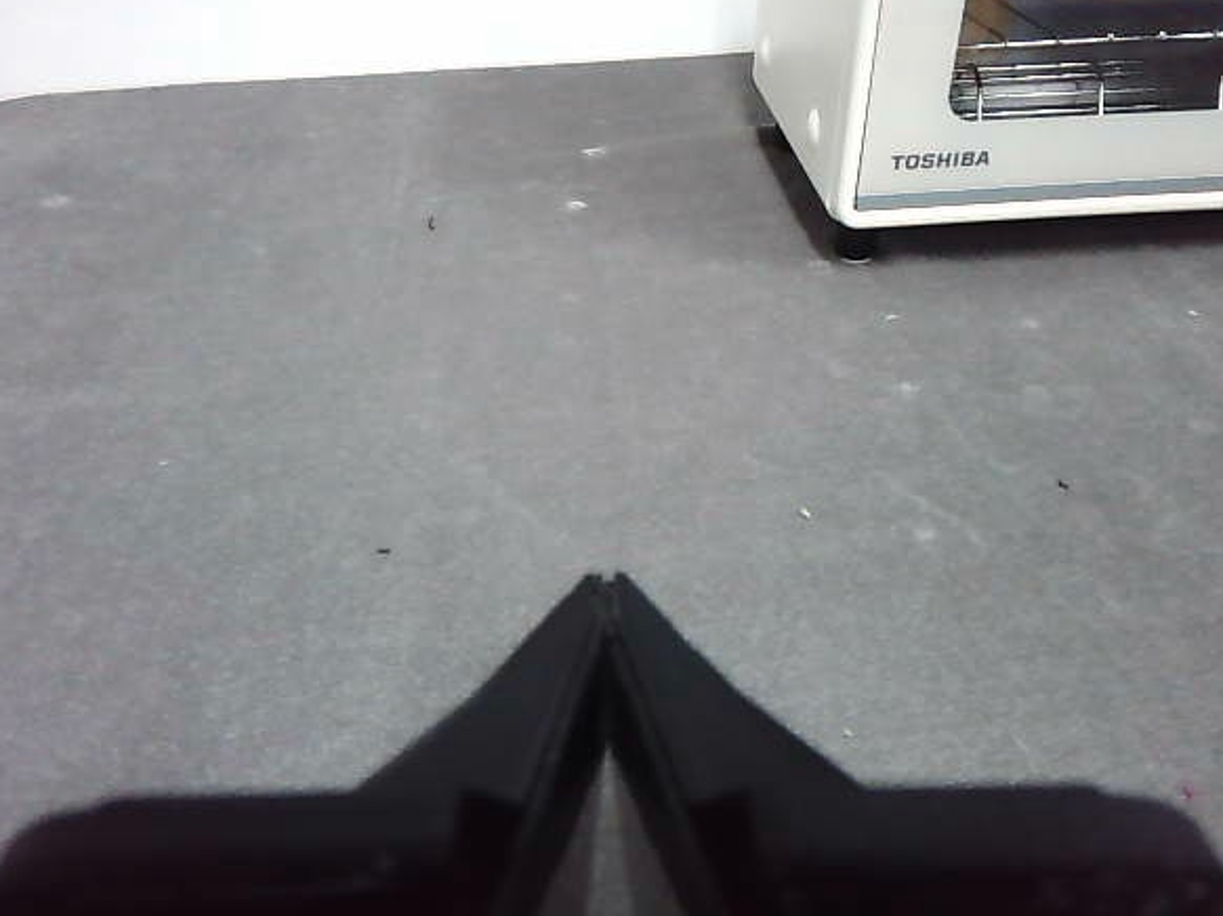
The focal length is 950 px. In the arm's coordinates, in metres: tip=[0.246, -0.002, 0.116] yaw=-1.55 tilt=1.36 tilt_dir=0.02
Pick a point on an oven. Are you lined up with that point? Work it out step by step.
Oven: pixel (925, 97)
Spot straight below the gripper: below the image
Gap right in the image ≈ 0.127 m
Gap up in the image ≈ 0.299 m
Image right, in the arm's axes = (cos(yaw), sin(yaw)) = (cos(-1.55), sin(-1.55)) = (0.021, -1.000)
Image up, in the arm's axes = (-sin(yaw), cos(yaw)) = (1.000, 0.021)
Move = gap right · image right + gap up · image up = 0.127 · (0.021, -1.000) + 0.299 · (1.000, 0.021) = (0.302, -0.121) m
Target = tip + move = (0.246, -0.002) + (0.302, -0.121) = (0.548, -0.123) m
Distance to move = √(0.302² + (-0.121)²) = 0.325 m
Lined up (within 0.02 m)? 0.325 ≥ 0.02, so no
